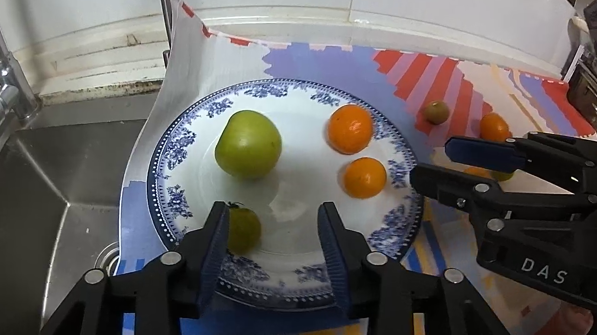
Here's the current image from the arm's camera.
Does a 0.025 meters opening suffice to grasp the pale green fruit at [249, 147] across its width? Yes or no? no
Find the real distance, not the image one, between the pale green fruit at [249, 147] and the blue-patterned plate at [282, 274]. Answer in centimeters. 8.5 centimeters
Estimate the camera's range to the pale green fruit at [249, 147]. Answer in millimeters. 177 millimeters
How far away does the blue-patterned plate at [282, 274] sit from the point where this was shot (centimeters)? 14.8 centimeters
